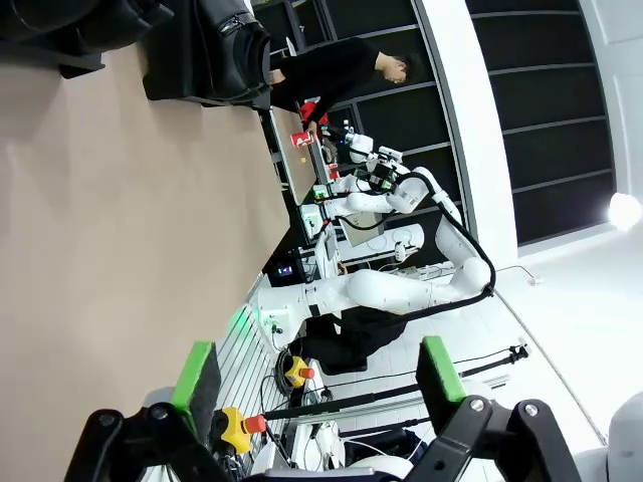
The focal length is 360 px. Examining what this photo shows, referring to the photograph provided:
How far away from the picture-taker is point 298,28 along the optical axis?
13.248 feet

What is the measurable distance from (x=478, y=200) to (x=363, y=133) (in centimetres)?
169.7

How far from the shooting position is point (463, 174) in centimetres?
426.9

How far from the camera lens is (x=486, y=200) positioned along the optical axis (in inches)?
168.14

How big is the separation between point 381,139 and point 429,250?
1.62 metres

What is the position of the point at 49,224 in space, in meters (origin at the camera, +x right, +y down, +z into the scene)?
(-0.244, -0.020, 0.264)

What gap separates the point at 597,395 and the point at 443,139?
11.216 ft

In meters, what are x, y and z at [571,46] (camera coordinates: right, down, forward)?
(3.194, -2.555, 3.351)

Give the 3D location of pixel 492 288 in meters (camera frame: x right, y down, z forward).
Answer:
(0.513, 0.125, 1.003)

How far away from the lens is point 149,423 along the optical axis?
0.09m

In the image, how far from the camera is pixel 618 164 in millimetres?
3695

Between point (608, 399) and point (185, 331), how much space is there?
10.494 ft

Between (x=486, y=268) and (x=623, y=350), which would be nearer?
(x=486, y=268)

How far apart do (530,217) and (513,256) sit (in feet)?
1.90

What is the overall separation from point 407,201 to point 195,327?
939 millimetres

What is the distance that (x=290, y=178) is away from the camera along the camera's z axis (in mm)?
2039

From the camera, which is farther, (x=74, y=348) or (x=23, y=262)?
(x=74, y=348)

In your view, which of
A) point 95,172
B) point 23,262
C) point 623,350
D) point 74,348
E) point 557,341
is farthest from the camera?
point 557,341

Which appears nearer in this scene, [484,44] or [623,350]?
[623,350]

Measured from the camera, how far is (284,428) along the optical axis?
1053mm

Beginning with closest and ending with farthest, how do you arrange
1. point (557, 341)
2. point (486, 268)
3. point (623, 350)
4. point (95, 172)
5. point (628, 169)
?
1. point (95, 172)
2. point (486, 268)
3. point (623, 350)
4. point (557, 341)
5. point (628, 169)

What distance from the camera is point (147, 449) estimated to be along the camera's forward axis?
0.09 metres

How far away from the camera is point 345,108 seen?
4.36m
